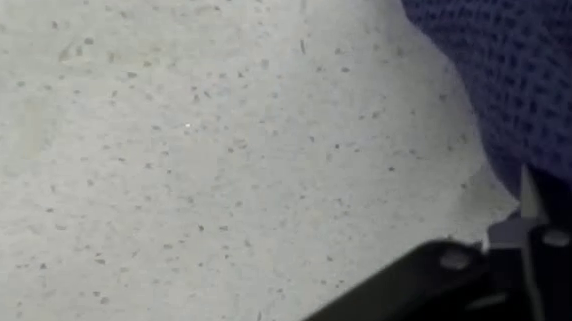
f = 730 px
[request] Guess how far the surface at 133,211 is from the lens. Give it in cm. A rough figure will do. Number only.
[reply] 29
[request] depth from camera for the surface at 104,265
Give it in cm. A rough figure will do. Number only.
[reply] 30
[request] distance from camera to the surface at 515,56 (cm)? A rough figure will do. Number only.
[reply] 16
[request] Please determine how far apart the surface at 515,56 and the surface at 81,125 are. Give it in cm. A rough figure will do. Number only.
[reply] 17
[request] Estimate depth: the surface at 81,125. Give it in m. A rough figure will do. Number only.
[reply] 0.27
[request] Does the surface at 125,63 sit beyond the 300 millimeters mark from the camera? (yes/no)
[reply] no
